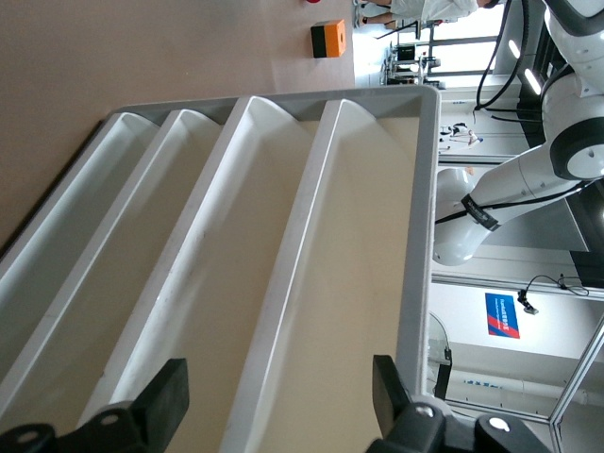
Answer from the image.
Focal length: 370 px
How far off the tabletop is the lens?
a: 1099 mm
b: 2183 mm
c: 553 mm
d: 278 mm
d: 278 mm
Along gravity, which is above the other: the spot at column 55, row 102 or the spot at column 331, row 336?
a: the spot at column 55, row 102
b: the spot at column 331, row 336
b: the spot at column 331, row 336
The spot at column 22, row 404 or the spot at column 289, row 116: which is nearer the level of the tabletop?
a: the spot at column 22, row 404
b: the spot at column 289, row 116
a: the spot at column 22, row 404
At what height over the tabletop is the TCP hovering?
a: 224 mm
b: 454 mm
a: 224 mm
